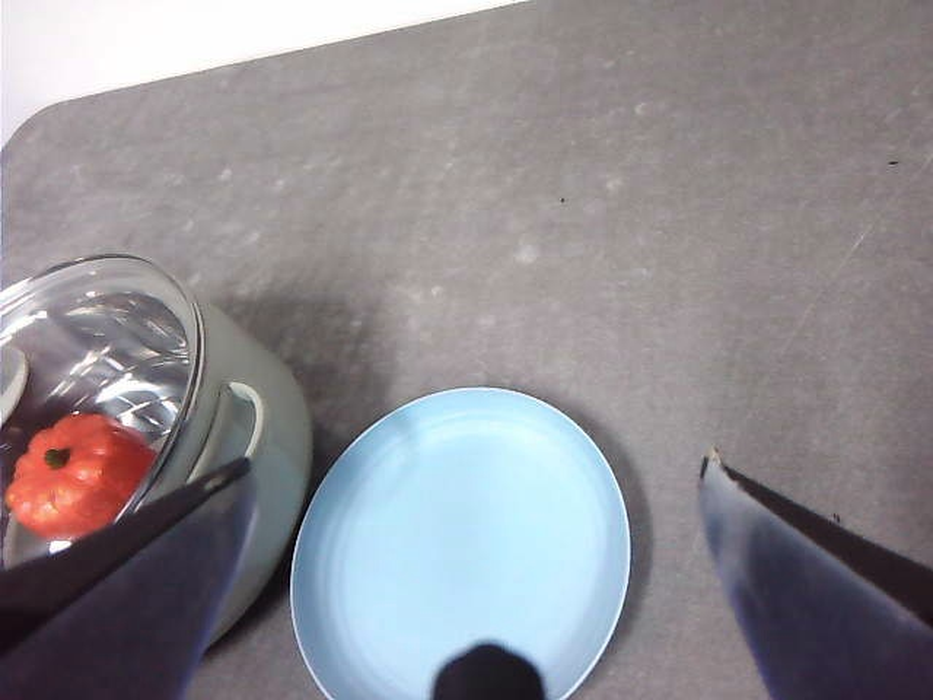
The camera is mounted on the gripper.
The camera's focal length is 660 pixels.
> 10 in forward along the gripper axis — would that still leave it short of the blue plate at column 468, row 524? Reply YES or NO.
NO
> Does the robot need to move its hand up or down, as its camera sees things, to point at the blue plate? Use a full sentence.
In the gripper's camera frame, the direction toward the blue plate is down.
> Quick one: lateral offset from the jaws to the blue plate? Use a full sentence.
The lateral offset of the blue plate from the gripper fingertips is 0.2 in left.
